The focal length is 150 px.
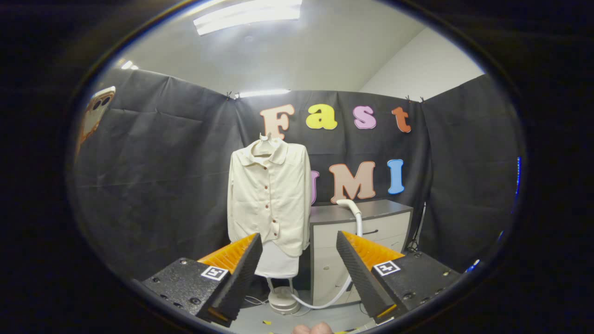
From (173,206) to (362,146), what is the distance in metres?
1.26

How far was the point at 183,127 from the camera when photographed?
61.5cm

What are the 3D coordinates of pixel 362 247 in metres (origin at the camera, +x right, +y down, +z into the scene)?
(0.055, 0.076, 0.112)

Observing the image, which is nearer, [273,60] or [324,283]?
[324,283]

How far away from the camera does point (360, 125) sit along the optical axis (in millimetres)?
1052

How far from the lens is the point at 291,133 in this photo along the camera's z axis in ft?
3.47

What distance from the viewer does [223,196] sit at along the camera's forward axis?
0.84m

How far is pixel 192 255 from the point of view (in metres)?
0.53

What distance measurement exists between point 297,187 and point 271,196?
0.427 ft

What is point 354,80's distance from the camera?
74.36 inches

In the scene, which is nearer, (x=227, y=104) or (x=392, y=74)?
(x=227, y=104)

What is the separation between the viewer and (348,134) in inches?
41.43

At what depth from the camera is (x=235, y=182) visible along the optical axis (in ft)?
2.29

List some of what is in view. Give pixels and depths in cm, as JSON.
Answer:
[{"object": "cabinet", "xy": [387, 226], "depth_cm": 59.9}, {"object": "shirt", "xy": [269, 197], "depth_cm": 68.0}]

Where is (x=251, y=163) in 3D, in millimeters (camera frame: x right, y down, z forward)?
(-229, -54, 686)

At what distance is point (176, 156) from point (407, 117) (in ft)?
5.71

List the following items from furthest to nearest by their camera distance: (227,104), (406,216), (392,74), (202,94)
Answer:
(392,74)
(227,104)
(202,94)
(406,216)

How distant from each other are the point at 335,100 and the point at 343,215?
3.173 feet
